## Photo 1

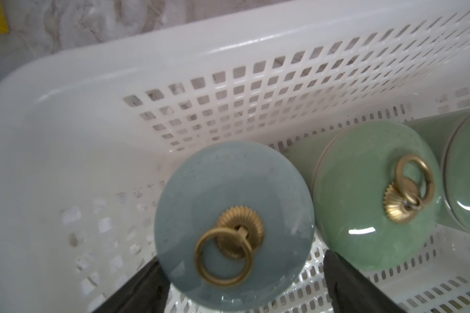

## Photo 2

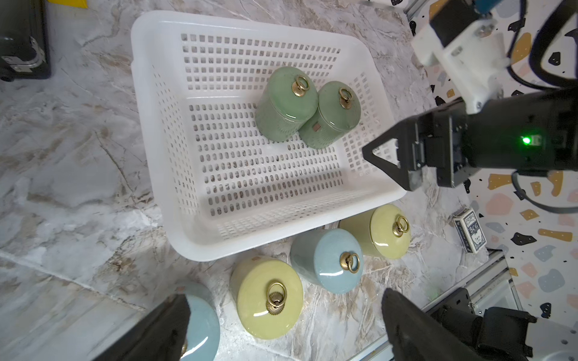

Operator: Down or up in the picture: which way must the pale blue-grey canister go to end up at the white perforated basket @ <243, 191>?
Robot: up
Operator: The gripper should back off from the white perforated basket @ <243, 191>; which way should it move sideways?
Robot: right
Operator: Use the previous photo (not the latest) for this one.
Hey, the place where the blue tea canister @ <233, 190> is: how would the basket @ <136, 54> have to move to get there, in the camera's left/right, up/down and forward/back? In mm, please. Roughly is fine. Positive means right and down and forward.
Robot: [+35, +49, +10]
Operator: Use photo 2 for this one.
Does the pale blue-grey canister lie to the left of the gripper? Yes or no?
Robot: No.
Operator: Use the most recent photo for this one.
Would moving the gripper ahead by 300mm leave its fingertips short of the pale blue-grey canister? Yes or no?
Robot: No.
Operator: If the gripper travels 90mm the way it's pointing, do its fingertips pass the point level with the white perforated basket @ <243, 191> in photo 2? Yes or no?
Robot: No.
